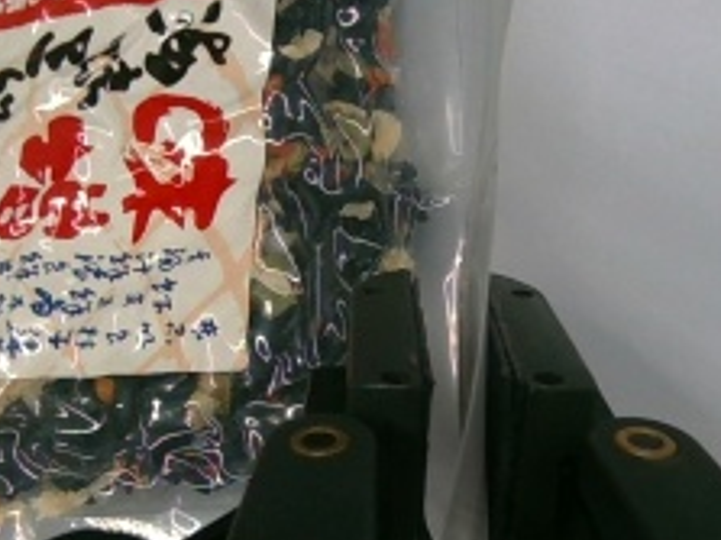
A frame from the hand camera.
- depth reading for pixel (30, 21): 15.9 cm
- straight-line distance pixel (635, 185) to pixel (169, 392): 9.2 cm
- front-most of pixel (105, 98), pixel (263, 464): pixel (263, 464)
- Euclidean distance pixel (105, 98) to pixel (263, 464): 10.4 cm
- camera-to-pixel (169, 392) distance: 11.9 cm
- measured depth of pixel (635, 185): 13.1 cm
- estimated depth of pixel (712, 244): 12.3 cm
